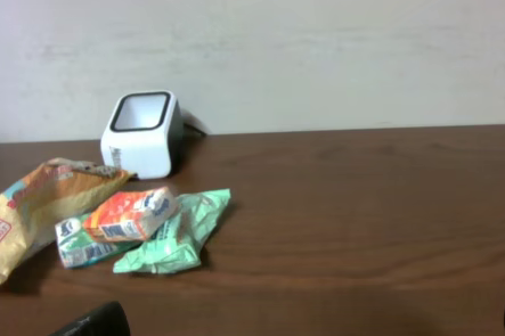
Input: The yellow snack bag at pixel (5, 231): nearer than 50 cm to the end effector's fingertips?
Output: yep
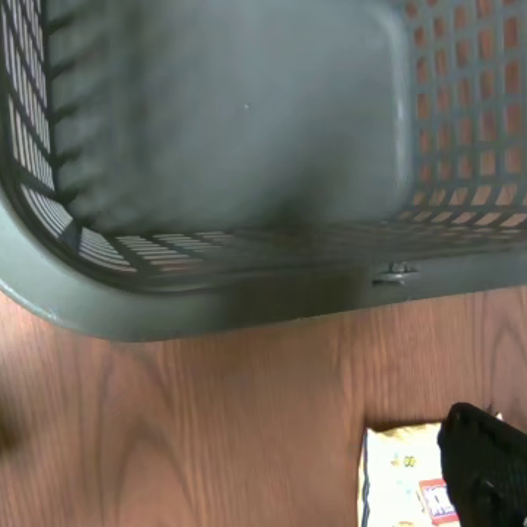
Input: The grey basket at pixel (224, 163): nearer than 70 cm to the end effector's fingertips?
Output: yep
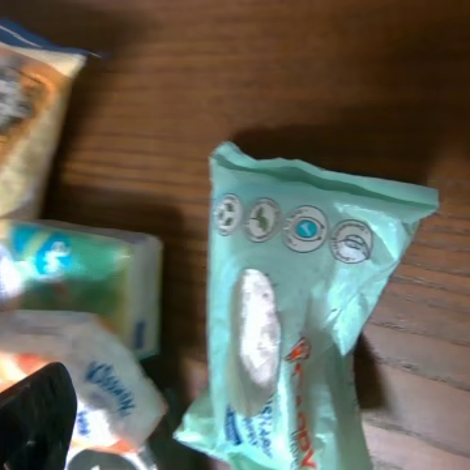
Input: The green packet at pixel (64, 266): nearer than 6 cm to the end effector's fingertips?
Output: nope
